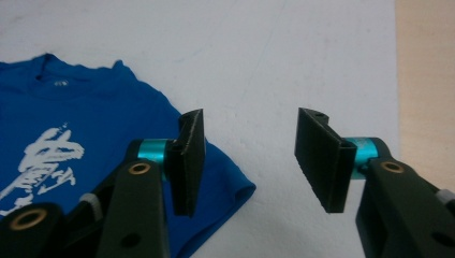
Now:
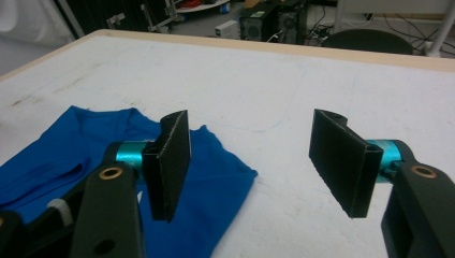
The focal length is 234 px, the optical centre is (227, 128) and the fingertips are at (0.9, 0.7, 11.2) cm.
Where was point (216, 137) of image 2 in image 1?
[131, 70]
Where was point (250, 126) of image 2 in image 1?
[171, 57]
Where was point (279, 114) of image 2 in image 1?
[203, 43]
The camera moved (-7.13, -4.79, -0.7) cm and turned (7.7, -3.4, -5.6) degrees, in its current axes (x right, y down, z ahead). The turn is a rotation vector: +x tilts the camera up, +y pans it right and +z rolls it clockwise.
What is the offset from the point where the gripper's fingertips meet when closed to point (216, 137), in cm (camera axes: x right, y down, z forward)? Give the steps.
Same point in image 1: (131, 70)
Lens distortion: small
Without the rotation = (131, 70) rotated by (-7.7, 3.4, 5.6) degrees = (153, 95)
Disparity in x = 153 - 216 = -63 px
Pixels from centre = 153 - 227 = -74 px
Depth = (focal length × move right - pixels from centre × move ahead) / disparity = (234 × (-7.13) - (-74) × (-0.7)) / (-63) = (-1668.42 - 51.8) / (-63) = -1720.22 / (-63) = 27.3 cm
Right of the camera = (x - centre x) × depth / focal length = (216 - 227) × 27.3 / 234 = -1.3 cm
Down from the camera = (y - centre y) × depth / focal length = (137 - 128) × 27.3 / 234 = 1.1 cm
From the fingertips = (right, down, depth) - fingertips = (-1.3, 1.1, 27.3) - (0.9, 0.7, 11.2) = (-2.2, 0.4, 16.1) cm
Between the fingers? no
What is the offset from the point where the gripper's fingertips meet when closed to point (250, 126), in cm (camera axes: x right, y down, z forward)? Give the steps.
Same point in image 1: (171, 57)
Lens distortion: small
Without the rotation = (171, 57) rotated by (-7.7, 3.4, 5.6) degrees = (192, 87)
Disparity in x = 192 - 250 = -58 px
Pixels from centre = 192 - 227 = -35 px
Depth = (focal length × move right - pixels from centre × move ahead) / disparity = (234 × (-7.13) - (-35) × (-0.7)) / (-58) = (-1668.42 - 24.5) / (-58) = -1692.92 / (-58) = 29.2 cm
Right of the camera = (x - centre x) × depth / focal length = (250 - 227) × 29.2 / 234 = 2.9 cm
Down from the camera = (y - centre y) × depth / focal length = (126 - 128) × 29.2 / 234 = -0.2 cm
From the fingertips = (right, down, depth) - fingertips = (2.9, -0.2, 29.2) - (0.9, 0.7, 11.2) = (2.0, -0.9, 18.0) cm
Between the fingers? no
